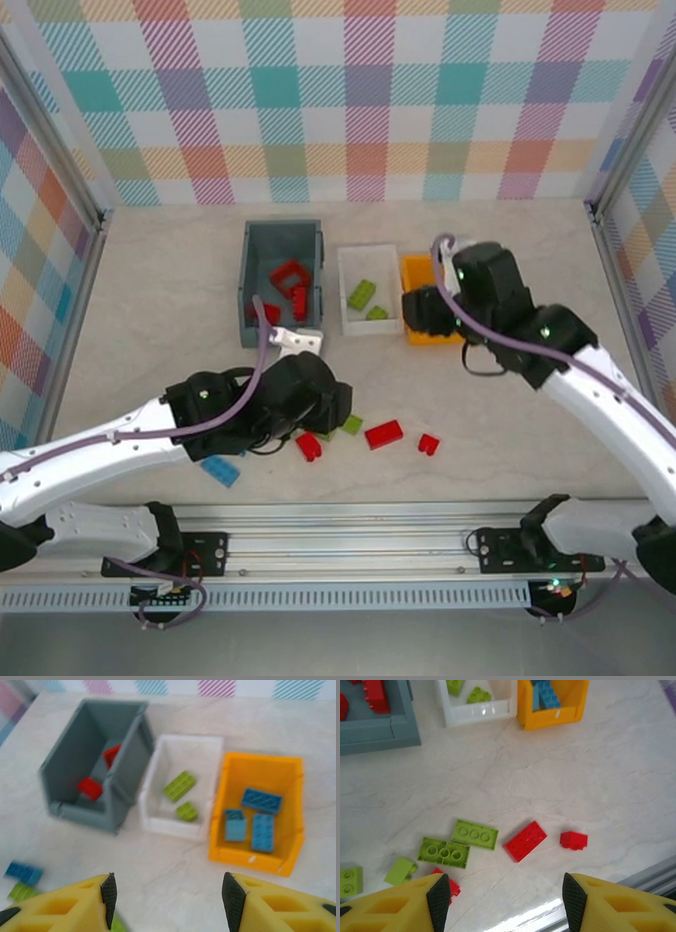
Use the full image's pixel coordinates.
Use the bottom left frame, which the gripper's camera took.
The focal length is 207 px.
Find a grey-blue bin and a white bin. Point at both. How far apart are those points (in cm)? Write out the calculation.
Grey-blue bin: pixel (69, 759), depth ≈ 41.9 cm
White bin: pixel (173, 824), depth ≈ 35.2 cm
Offset in the image plane ≈ 24.7 cm
Depth offset = 41.9 - 35.2 = 6.7 cm
Straight-line distance = √(offset in the image plane² + depth offset²) = √(24.7² + 6.7²) = 25.6 cm
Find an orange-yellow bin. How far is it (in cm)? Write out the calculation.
Location: (247, 859)
Edge pixels: (250, 868), (269, 756)
Size in pixels = √((269 - 250)² + (868 - 756)²) = 114 px
Physical size ≈ 18.0 cm
Depth = focal length × physical size / size in pixels = 207 × 18.0 / 114 = 32.7 cm
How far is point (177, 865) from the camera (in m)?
0.37
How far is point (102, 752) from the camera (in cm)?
51.2
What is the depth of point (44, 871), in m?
0.41
